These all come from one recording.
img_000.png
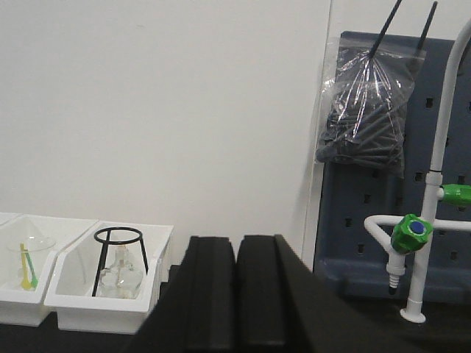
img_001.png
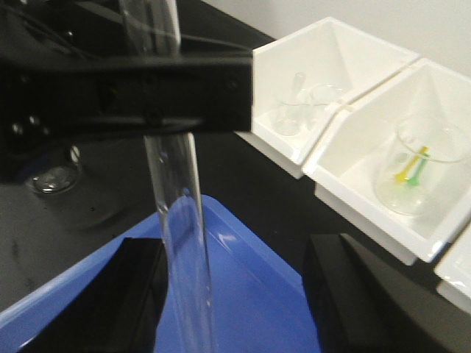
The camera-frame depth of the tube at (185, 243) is 140 millimetres.
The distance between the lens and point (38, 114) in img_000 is 799 millimetres.
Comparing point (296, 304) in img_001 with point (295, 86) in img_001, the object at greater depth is point (295, 86) in img_001.
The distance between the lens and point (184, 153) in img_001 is 121 millimetres.
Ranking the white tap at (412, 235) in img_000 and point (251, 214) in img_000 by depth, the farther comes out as point (251, 214) in img_000.
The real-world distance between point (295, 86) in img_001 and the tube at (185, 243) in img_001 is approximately 458 millimetres.
